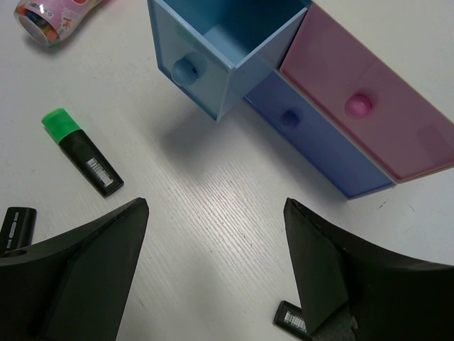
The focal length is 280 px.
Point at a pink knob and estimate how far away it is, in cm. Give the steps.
Position in the image: (358, 106)
Edge pixels: (358, 94), (358, 118)
Size in pixels = 118 − 94 = 24 px
Physical size ≈ 1.8 cm
Distance from the camera = focal length × physical size / size in pixels = 280 × 1.8 / 24 = 21.0 cm
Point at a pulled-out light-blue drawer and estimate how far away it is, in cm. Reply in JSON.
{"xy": [225, 38], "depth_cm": 25.6}
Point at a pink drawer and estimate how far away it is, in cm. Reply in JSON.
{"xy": [384, 115], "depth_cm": 20.8}
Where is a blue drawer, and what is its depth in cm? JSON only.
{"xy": [295, 118], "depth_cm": 29.2}
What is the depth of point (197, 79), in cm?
20.7
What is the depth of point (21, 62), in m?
0.313
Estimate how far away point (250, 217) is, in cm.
30.0
